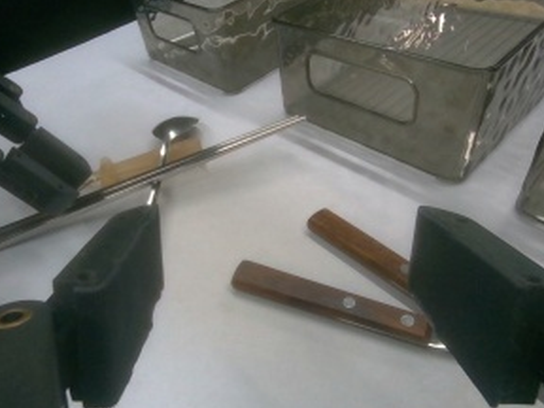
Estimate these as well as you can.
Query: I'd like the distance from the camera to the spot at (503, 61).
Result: 0.213 m
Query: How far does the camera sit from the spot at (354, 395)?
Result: 0.176 m
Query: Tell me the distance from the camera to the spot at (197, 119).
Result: 0.320 m
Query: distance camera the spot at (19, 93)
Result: 0.242 m
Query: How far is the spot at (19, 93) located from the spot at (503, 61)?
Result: 0.273 m
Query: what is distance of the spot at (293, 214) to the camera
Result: 0.256 m
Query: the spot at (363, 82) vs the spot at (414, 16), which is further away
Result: the spot at (414, 16)
